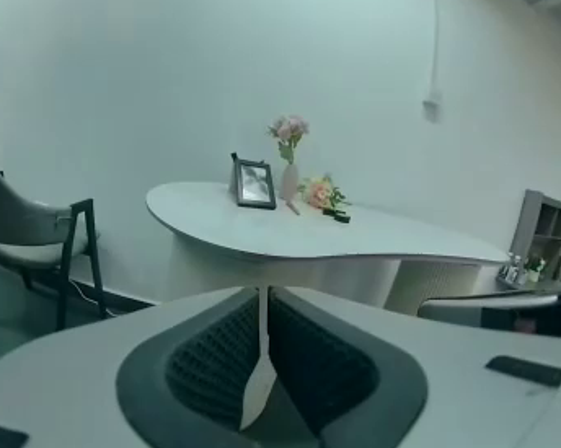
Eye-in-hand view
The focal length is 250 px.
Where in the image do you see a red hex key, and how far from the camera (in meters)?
not in view
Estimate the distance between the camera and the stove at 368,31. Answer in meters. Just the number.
not in the image
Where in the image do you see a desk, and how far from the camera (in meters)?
328,228, 0.664 m
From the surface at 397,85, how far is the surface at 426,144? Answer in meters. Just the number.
0.328
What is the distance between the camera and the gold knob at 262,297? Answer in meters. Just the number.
not visible
